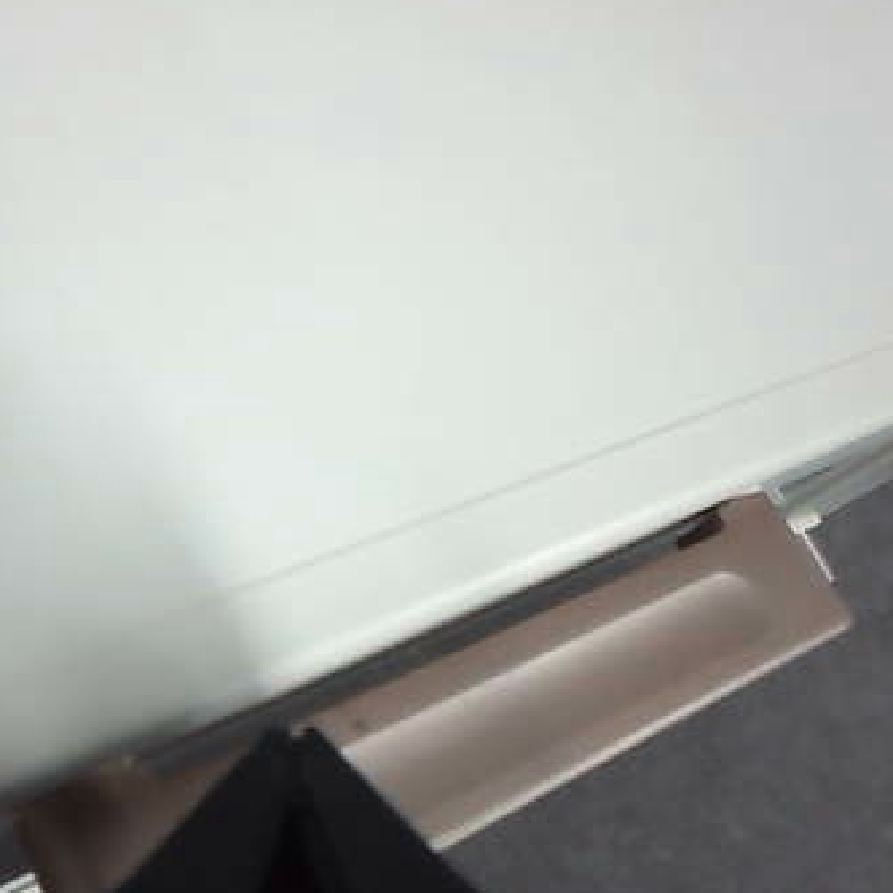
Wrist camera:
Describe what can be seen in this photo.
A large, smooth white panel fills most of the view, with a shadow falling across its left side. Along its lower edge is a brownish-beige piece with a long recess, partly hidden by a black gripper. A dark grey surface shows in the lower right.
1 in forward along the gripper axis — would that still leave it short of the beige handle seen at (593,685)?
yep
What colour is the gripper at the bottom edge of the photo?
The gripper is black.
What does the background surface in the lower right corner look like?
A plain dark grey surface
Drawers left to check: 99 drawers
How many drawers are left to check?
99 drawers
Is the tool tip left of the beige handle seen at (593,685)?
yep
